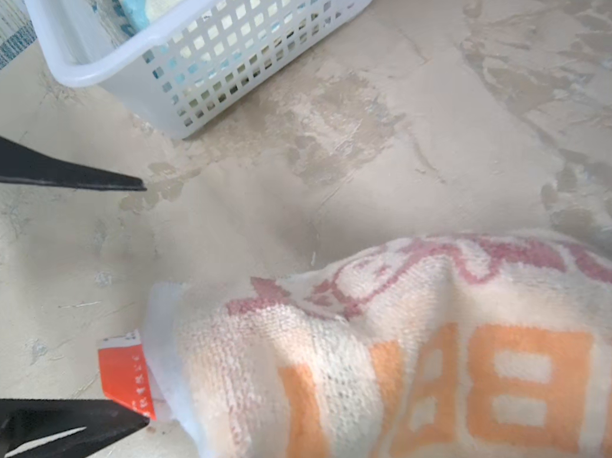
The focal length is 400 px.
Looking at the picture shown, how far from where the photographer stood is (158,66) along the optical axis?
0.807 ft

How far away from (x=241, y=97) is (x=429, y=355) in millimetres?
242

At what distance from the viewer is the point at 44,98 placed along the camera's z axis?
0.404 metres

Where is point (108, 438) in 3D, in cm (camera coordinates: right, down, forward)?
(-7.7, 7.7, 13.9)

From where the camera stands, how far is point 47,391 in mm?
246

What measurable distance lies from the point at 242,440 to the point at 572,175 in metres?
0.234

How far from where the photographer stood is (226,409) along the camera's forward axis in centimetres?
9.7

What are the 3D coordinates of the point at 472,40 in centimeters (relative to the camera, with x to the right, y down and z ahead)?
(10.9, -11.9, 31.0)

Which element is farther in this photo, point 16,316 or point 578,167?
point 16,316

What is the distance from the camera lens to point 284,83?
13.04 inches

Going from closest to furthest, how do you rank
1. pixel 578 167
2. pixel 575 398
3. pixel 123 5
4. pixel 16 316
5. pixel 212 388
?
1. pixel 212 388
2. pixel 575 398
3. pixel 578 167
4. pixel 16 316
5. pixel 123 5

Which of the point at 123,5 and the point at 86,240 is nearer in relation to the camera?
the point at 86,240

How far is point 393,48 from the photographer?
323 millimetres

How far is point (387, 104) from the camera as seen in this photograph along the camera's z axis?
0.299 meters

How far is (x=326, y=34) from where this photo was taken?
1.089 ft

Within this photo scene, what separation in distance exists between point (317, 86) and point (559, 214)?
0.178 metres

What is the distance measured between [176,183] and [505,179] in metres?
0.222

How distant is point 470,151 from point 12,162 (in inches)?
9.65

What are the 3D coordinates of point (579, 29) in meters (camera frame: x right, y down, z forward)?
(0.166, -0.114, 0.294)

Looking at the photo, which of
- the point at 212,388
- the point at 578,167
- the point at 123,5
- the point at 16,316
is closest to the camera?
the point at 212,388

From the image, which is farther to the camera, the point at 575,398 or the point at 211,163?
the point at 211,163

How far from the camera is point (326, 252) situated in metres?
0.255

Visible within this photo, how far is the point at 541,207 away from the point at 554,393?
10.8cm
